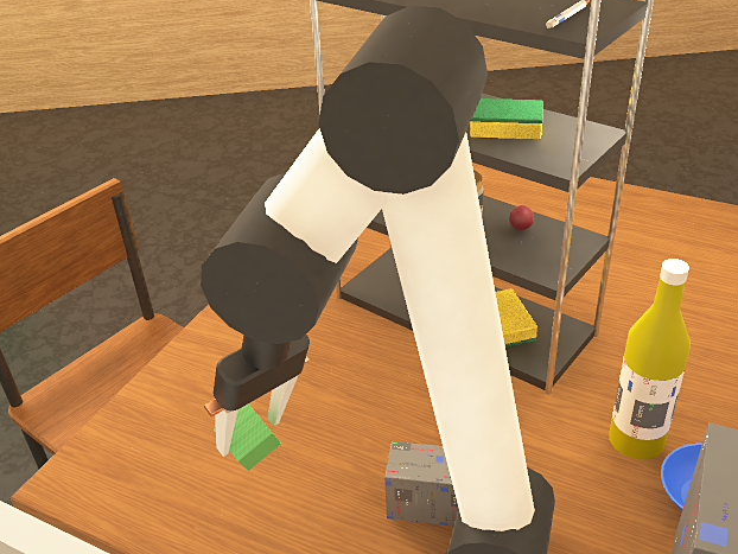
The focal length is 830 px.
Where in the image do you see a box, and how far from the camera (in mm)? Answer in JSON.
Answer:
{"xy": [718, 542], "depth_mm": 778}

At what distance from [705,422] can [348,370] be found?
20.88 inches

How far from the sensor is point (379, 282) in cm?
145.3

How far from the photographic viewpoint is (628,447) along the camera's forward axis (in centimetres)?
113.0

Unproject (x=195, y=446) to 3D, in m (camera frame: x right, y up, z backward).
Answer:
(-0.251, -0.245, -1.189)

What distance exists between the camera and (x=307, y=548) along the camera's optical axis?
1043mm

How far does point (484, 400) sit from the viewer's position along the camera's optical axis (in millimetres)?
756

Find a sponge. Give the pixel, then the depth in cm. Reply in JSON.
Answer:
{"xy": [508, 119], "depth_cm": 110.5}

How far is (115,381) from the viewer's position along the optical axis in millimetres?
1905

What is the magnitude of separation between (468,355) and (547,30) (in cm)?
44.4

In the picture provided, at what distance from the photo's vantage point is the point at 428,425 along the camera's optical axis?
1202 millimetres

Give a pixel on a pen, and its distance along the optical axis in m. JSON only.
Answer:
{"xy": [566, 13], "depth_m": 0.983}

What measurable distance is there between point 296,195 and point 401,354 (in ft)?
2.331

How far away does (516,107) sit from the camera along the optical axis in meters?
1.131

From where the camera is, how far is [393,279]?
146.0 cm

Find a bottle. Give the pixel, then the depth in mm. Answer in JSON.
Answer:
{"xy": [653, 370], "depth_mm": 1037}

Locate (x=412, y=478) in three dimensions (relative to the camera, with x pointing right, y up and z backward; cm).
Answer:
(5.4, -25.0, -102.1)

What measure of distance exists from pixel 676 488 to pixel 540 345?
30.7 centimetres
